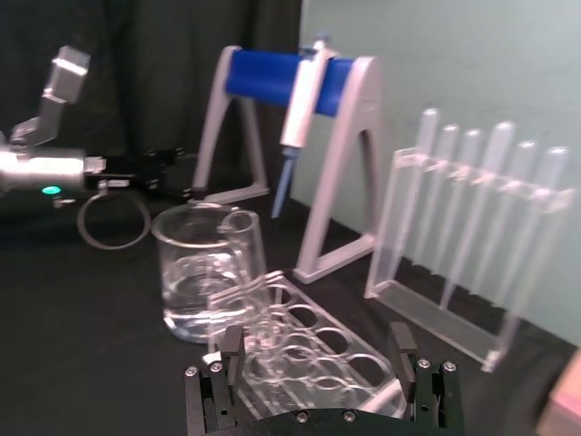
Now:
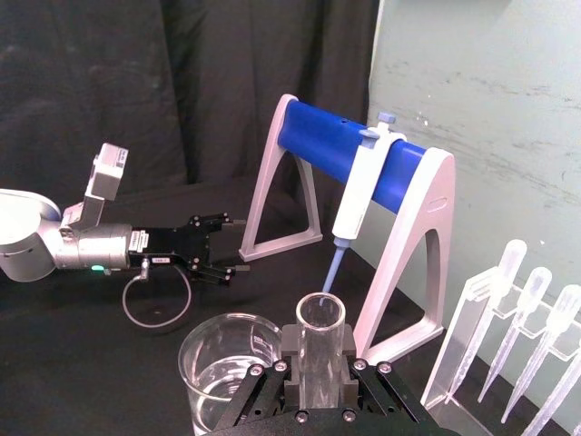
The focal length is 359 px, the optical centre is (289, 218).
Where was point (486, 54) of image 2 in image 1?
[396, 30]
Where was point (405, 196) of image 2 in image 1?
[340, 98]
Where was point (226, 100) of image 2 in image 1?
[165, 74]
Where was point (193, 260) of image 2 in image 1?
[152, 180]
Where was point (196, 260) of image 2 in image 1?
[155, 180]
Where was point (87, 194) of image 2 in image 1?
[46, 96]
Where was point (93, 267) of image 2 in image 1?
[45, 189]
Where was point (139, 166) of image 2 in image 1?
[75, 138]
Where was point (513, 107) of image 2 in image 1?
[421, 72]
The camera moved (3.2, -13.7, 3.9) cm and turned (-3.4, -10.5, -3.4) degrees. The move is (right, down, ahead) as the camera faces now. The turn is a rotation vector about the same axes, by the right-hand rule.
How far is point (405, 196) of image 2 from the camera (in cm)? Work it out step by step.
In image 1: (340, 98)
Lens distortion: small
With the camera's turn undone = (340, 98) rotated by (3.4, 10.5, 3.4) degrees = (420, 73)
Disparity in y = 73 - 196 = -123 px
Pixels from centre = 73 - 218 = -145 px
Depth = (focal length * move down - pixels from centre * move ahead) / disparity = (359 * (-13.7) - (-145) * 3.9) / (-123) = (-4918.3 - (-565.5)) / (-123) = -4352.8 / (-123) = 35.4 cm
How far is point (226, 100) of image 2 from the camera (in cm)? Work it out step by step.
In image 1: (165, 74)
Lens distortion: small
With the camera's turn undone = (165, 74) rotated by (3.4, 10.5, 3.4) degrees = (242, 50)
Disparity in y = 50 - 100 = -50 px
Pixels from centre = 50 - 218 = -168 px
Depth = (focal length * move down - pixels from centre * move ahead) / disparity = (359 * (-13.7) - (-168) * 3.9) / (-50) = (-4918.3 - (-655.2)) / (-50) = -4263.1 / (-50) = 85.3 cm
